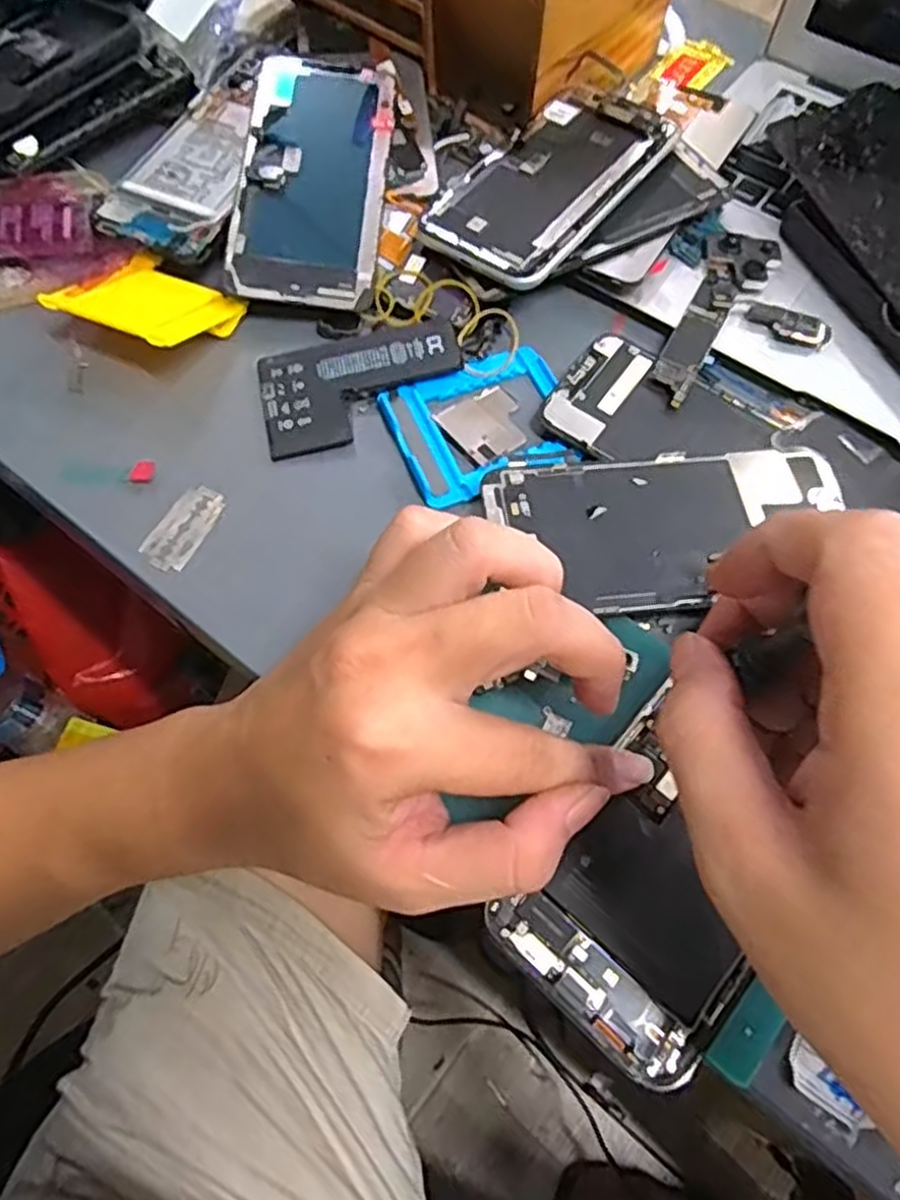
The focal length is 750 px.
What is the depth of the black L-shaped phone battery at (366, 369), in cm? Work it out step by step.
Edge pixels: (263, 413), (463, 361)
True size ≈ 9.8 cm
Apparent size = √((463 - 263)² + (413 - 361)²) = 207 px
Depth = focal length × true size / apparent size = 750 × 9.8 / 207 = 35.5 cm
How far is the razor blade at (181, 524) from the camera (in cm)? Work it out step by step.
Edge pixels: (215, 491), (153, 568)
True size ≈ 4.3 cm
Apparent size = √((215 - 153)² + (568 - 491)²) = 99 px
Depth = focal length × true size / apparent size = 750 × 4.3 / 99 = 32.6 cm
